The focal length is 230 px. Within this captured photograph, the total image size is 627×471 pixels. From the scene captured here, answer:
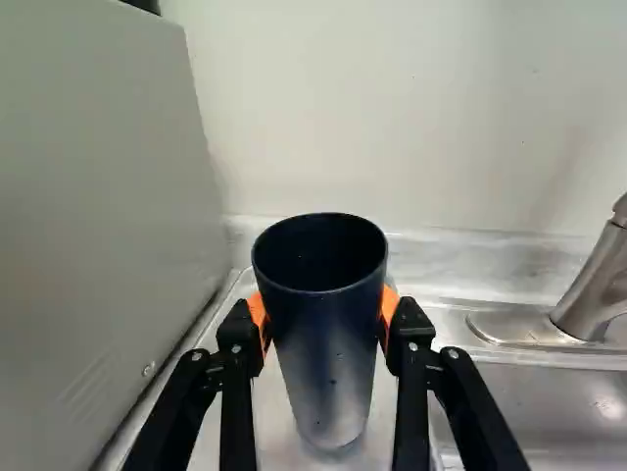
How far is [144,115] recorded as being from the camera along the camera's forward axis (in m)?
0.193

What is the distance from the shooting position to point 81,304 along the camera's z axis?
155mm

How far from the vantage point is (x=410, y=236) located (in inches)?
14.13

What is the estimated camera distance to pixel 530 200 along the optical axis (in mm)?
335

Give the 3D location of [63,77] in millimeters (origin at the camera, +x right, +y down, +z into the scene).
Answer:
(-154, -99, 132)

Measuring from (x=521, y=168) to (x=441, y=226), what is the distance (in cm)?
12.5

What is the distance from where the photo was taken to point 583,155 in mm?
298

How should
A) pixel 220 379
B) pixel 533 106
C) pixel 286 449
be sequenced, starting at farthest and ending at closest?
1. pixel 533 106
2. pixel 286 449
3. pixel 220 379

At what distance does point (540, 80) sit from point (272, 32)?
32.0 cm

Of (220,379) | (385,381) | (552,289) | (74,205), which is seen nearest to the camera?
(220,379)

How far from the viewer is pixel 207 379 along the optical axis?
0.113 meters

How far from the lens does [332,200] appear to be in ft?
1.208

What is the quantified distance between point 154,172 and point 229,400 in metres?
0.203

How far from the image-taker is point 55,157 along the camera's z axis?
0.436 ft

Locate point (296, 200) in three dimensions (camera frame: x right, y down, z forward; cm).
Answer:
(-4.2, -7.0, 37.5)

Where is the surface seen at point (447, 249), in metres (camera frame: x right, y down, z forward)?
(0.191, 0.008, 0.360)

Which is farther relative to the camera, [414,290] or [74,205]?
[414,290]

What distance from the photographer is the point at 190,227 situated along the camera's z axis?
266 millimetres

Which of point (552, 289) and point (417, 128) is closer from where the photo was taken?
point (417, 128)

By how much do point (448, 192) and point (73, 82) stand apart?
39.5cm

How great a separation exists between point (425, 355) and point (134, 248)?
229mm

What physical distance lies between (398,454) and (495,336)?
30.2cm

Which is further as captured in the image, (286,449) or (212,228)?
(212,228)
